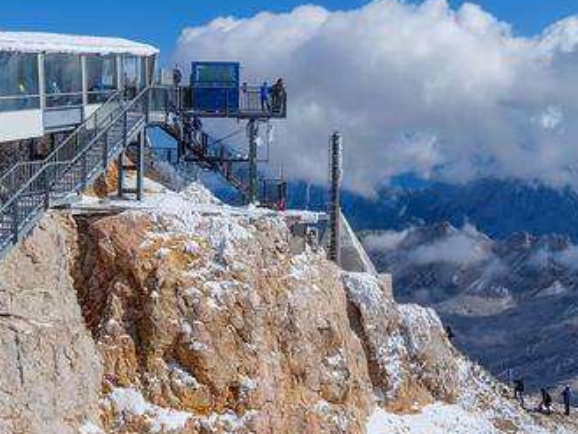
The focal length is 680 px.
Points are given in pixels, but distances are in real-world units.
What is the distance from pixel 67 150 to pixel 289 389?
42.0ft

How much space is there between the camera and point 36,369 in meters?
20.3

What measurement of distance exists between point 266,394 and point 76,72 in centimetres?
1410

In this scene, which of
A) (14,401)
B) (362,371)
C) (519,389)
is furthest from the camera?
(519,389)

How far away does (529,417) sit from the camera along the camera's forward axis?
39.9 m

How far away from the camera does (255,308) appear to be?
87.9 feet

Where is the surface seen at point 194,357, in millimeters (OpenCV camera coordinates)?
(-3229, 4789, 24742)

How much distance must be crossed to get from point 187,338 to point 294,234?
9.43m

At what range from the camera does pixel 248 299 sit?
87.3 ft

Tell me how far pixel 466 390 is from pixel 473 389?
81 centimetres

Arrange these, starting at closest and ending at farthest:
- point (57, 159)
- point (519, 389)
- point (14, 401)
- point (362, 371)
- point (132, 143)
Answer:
point (14, 401), point (57, 159), point (132, 143), point (362, 371), point (519, 389)

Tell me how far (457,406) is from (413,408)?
3.43 m

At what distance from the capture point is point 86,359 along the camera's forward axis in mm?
22430

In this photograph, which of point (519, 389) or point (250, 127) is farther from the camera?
point (519, 389)

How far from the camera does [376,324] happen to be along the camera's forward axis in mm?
37346

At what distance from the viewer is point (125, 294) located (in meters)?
24.2

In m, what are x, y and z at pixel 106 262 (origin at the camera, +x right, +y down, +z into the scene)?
(-6.24, 1.46, 24.26)

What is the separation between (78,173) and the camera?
2338 centimetres

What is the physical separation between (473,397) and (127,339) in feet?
77.2

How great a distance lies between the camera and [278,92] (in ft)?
107

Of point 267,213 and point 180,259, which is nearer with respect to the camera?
point 180,259

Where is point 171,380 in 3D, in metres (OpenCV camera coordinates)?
(-3.95, 5.48, 24.43)

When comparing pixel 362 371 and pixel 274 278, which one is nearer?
pixel 274 278
